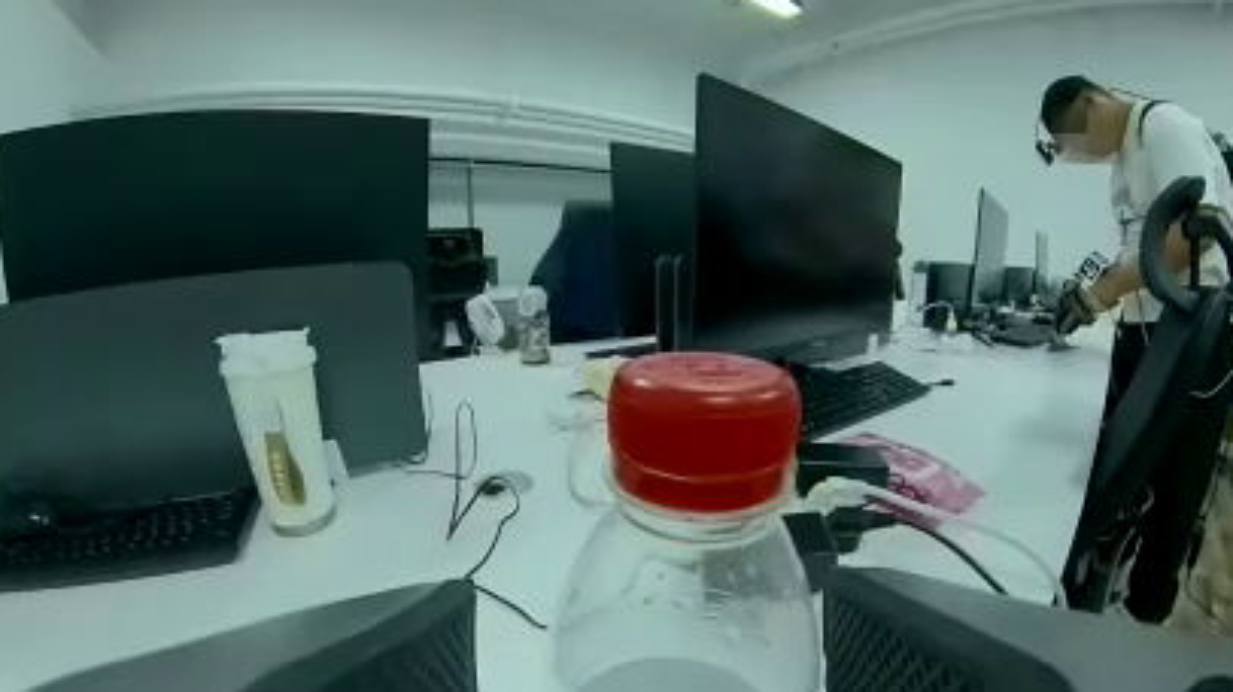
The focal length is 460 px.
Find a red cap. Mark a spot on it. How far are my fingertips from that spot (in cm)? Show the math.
Where the fingertips would meet: pixel (681, 575), depth: about 11.0 cm
Red cap: pixel (706, 432), depth: about 6.6 cm
Forward = object depth - fingertip depth = 6.6 - 11.0 = -4.4 cm
Right of the fingertips: about 0.0 cm
Down from the fingertips: about -4.4 cm
Total distance = sqrt(forward^2 + right^2 + down^2) = sqrt((-4.4)^2 + 0.0^2 + (-4.4)^2) = 6.2 cm
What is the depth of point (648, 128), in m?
3.541
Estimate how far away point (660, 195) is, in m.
0.866
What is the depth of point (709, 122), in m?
0.506
